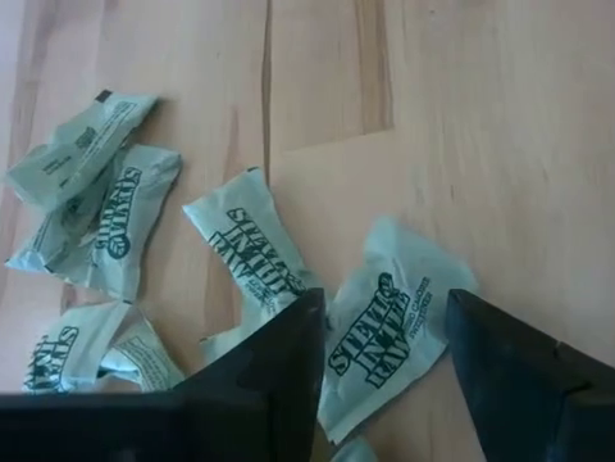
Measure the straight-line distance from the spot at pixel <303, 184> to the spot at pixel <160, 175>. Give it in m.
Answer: 0.053 metres
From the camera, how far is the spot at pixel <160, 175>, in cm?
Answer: 15.3 centimetres
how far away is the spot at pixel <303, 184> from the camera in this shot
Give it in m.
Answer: 0.136 metres
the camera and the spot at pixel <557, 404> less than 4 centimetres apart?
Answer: no
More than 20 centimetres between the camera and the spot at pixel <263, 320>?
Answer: no
